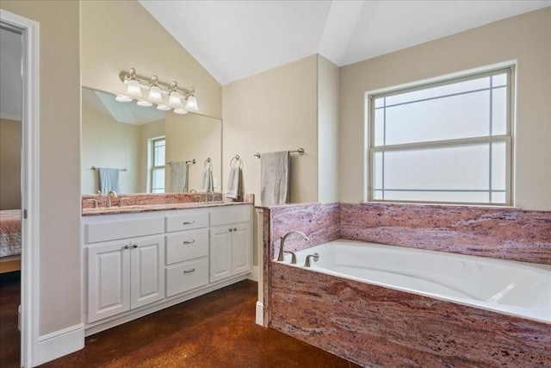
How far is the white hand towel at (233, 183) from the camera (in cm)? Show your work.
Edge pixels: (238, 166), (232, 199)
Physical size ≈ 39.3 cm
Size in the image = √((238 − 232)² + (199 − 166)²) = 34 px
Focal length ≈ 300 px
Distance = focal length × physical size / size in the image = 300 × 39.3 / 34 = 346.8 cm
